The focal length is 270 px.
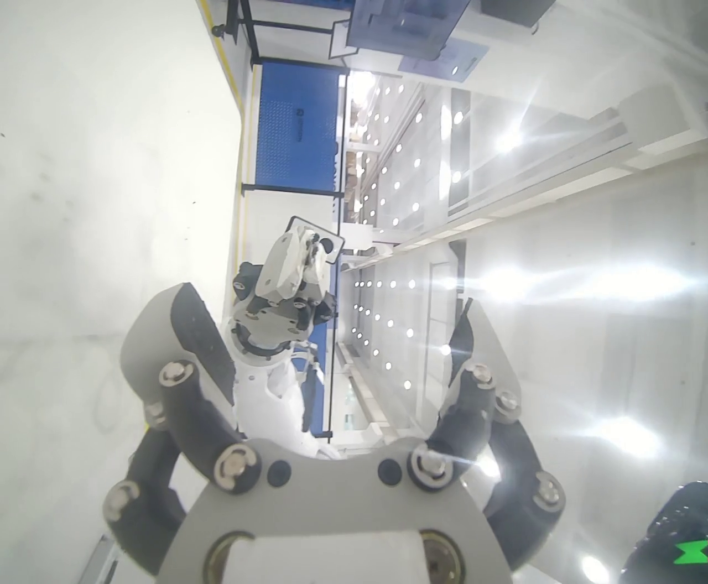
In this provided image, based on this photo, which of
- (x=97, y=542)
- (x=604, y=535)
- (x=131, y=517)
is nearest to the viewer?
(x=131, y=517)

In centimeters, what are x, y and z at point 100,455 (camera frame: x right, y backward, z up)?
(-25.0, -25.2, -16.9)

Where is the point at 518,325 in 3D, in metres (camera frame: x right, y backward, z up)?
(2.707, -4.017, -0.513)

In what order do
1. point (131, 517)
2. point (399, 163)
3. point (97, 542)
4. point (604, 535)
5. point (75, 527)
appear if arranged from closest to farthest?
point (131, 517)
point (75, 527)
point (97, 542)
point (604, 535)
point (399, 163)

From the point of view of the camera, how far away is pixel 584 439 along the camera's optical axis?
3424 millimetres

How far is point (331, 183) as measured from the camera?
2.95m

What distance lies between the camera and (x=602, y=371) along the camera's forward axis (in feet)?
10.89

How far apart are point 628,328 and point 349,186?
17.785 feet

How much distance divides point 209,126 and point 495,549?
0.59 meters

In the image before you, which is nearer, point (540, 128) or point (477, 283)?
point (540, 128)

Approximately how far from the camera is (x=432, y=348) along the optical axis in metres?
5.29

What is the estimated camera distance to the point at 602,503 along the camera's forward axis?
3.21 meters

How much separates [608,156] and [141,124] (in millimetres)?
4689

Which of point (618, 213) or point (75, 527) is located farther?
point (618, 213)

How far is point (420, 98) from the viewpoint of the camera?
4.63 meters

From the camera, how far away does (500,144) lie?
12.809ft

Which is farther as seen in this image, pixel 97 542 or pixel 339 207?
pixel 339 207

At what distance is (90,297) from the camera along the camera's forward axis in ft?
0.75

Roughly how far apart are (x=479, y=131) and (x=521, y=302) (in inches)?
110.00

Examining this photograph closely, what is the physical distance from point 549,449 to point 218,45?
20.054 feet

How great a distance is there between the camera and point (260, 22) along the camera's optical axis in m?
2.25

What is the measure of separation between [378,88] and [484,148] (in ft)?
7.13

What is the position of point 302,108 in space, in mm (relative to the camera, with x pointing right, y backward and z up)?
(-437, -2827, 2003)
